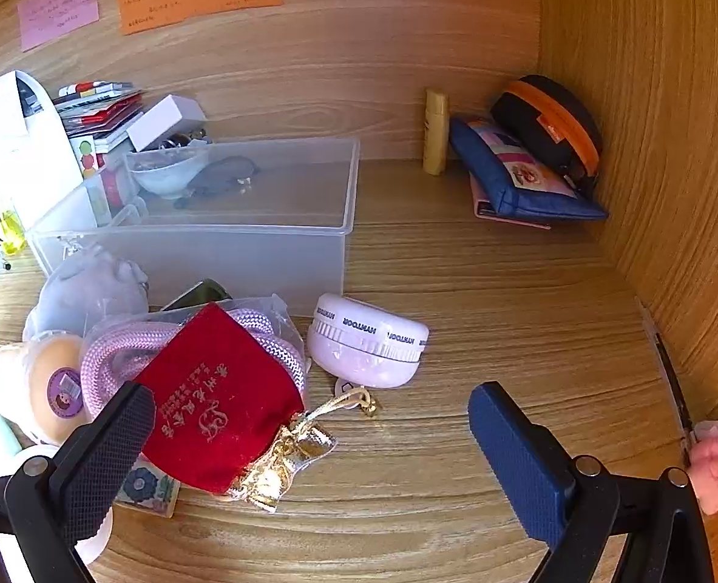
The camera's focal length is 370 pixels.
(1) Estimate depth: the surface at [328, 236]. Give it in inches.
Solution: 8.1 inches from the camera.
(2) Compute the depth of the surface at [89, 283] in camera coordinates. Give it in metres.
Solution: About 0.186 metres from the camera.
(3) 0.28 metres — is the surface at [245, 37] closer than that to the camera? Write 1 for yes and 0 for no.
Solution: 0
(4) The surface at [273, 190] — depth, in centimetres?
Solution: 35.3 centimetres.
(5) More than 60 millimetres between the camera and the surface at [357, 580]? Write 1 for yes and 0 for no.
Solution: 1
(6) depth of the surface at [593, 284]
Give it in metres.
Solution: The camera is 0.283 metres from the surface at [593, 284].
